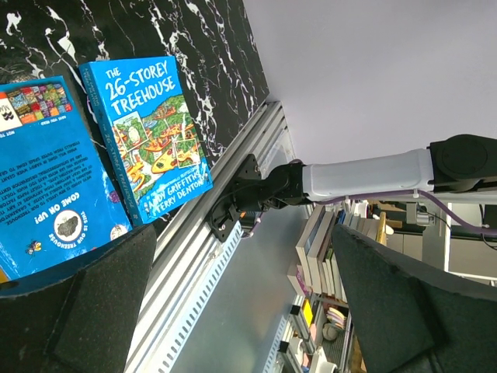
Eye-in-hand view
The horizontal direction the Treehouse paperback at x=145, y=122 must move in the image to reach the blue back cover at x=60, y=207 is left.
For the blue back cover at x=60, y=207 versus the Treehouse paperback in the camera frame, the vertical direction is down.
